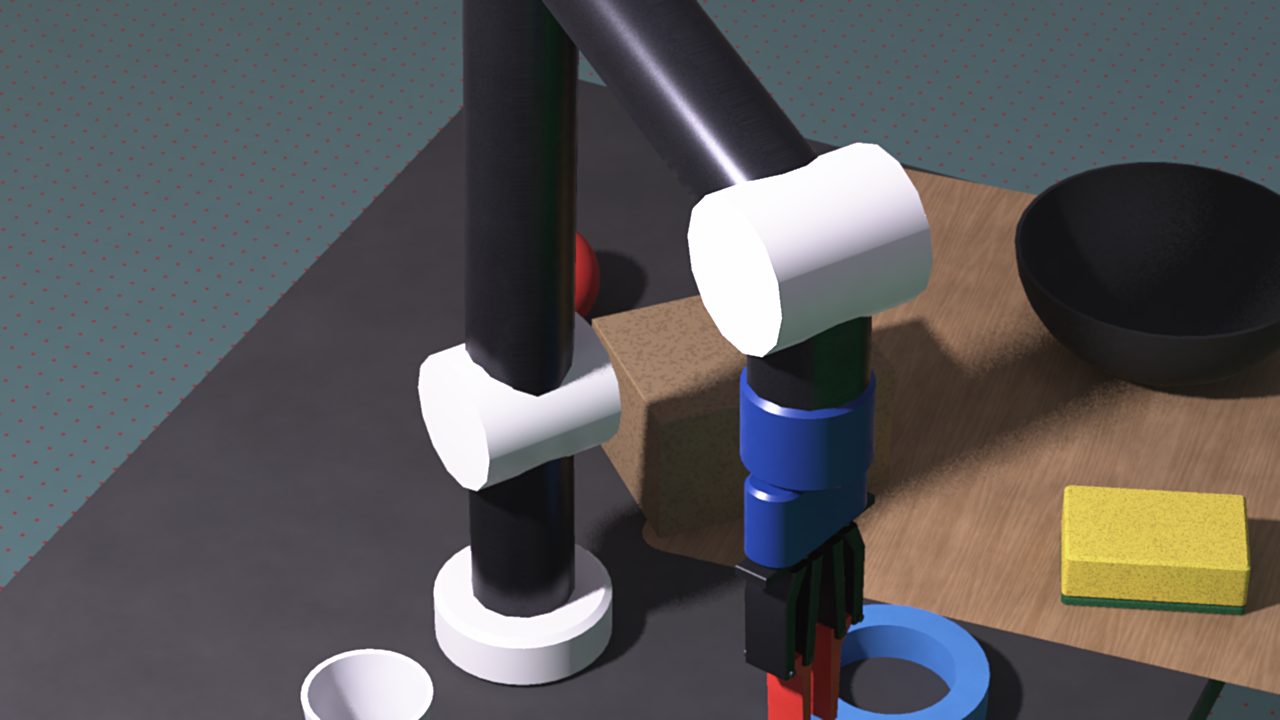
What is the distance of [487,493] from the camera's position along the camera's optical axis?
2069 millimetres

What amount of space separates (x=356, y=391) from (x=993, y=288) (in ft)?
1.39

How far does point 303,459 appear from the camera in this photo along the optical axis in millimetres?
2287

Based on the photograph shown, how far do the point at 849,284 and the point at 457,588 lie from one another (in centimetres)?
50.6

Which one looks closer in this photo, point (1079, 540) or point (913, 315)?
point (1079, 540)

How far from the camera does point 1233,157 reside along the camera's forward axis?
13.506 feet

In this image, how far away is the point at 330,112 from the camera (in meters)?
4.18

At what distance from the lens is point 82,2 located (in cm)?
436.9

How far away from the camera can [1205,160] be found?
411.2 centimetres

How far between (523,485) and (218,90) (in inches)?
87.78

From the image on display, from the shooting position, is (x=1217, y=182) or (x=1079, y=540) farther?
(x=1217, y=182)

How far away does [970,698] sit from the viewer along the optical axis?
207.8cm

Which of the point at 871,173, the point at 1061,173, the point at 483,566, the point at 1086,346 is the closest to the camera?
the point at 871,173

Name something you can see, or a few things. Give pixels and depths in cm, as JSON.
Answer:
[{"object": "bowl", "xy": [1156, 270], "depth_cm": 242.9}]

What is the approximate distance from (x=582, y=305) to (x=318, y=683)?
43.8 cm

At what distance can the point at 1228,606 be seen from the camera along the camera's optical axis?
7.118ft

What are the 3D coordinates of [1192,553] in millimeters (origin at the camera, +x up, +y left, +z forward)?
(-111, -318, 2160)

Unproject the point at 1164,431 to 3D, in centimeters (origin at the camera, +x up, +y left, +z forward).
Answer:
(-4.4, -32.3, 231.3)
